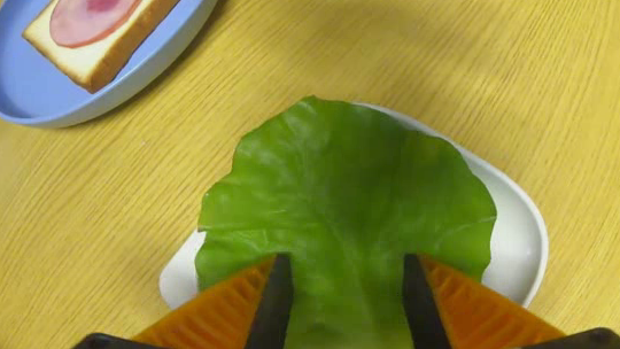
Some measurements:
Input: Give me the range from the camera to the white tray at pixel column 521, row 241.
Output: 0.149 meters
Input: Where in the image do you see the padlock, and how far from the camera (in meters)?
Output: I can't see the padlock here.
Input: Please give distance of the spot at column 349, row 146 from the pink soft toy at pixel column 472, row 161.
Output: There isn't a pink soft toy in this view.
